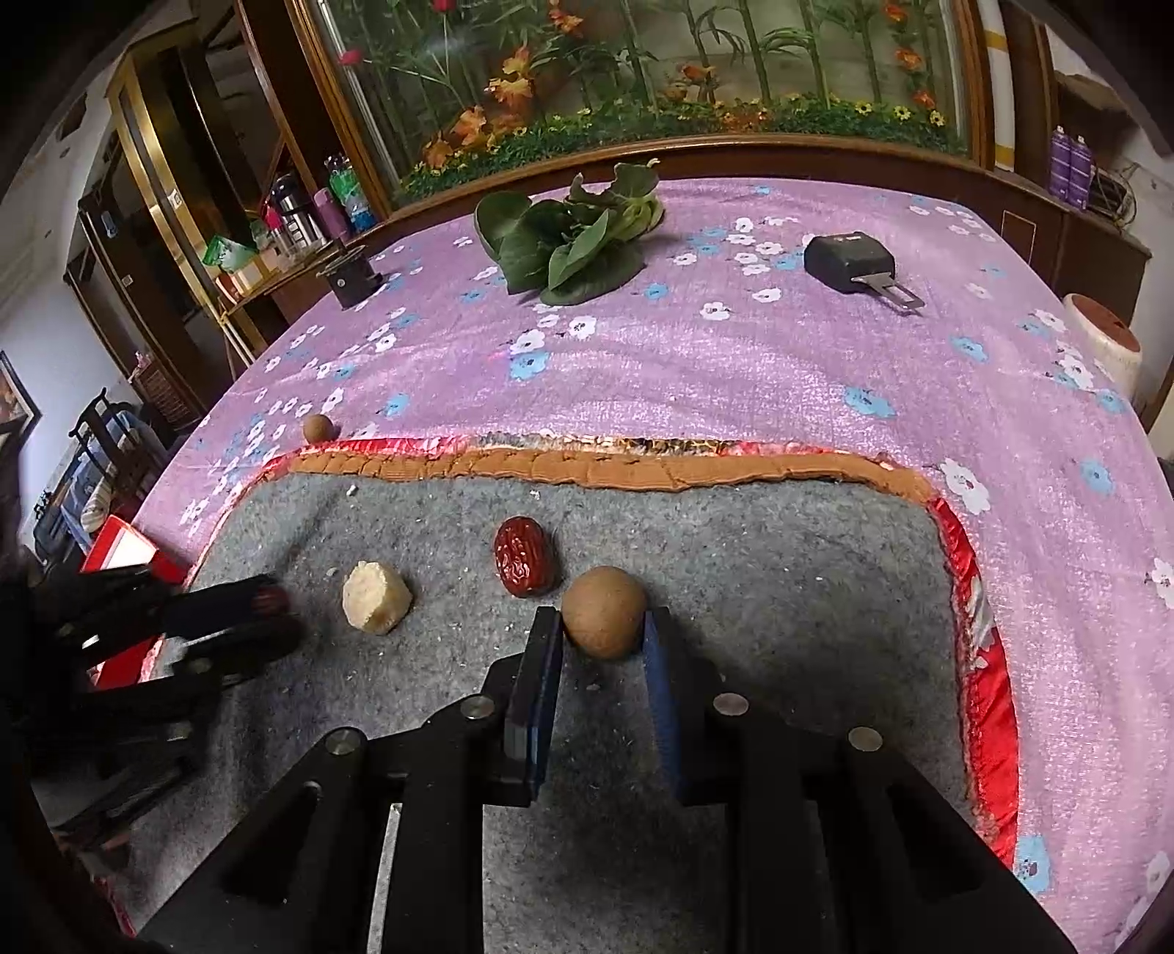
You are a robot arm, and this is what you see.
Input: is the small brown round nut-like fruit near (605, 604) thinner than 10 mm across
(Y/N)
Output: N.
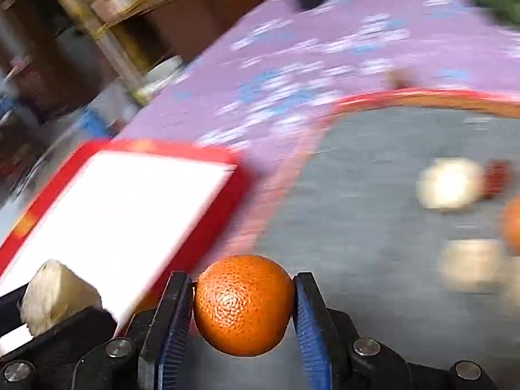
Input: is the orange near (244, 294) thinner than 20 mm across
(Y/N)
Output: N.
